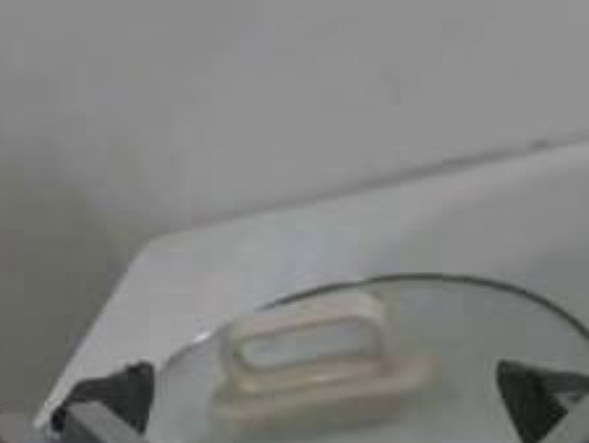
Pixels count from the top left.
- depth order pixel (556, 32) vs pixel (532, 268) - farther: pixel (556, 32)
- farthest of pixel (485, 155) and pixel (561, 339): pixel (485, 155)
- pixel (265, 61) distance to camera (cm): 71
